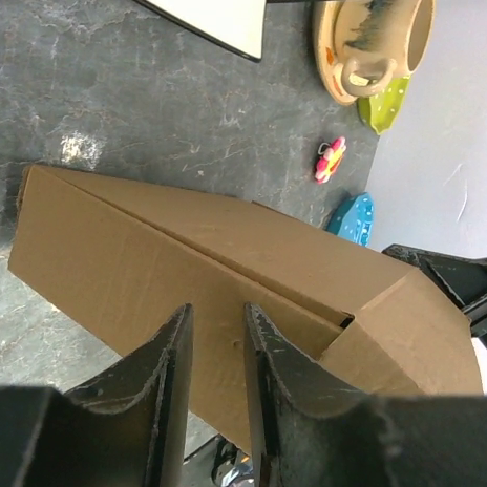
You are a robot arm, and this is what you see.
Would you need to slide right to line up with the mug?

yes

How far sideways must you move the gripper to be aligned with the box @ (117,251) in mm? Write numbers in words.

forty-eight millimetres to the left

By how much should the gripper move forward to bring its tips level with the mug in mm? Write numbers in words.

three hundred sixty-three millimetres

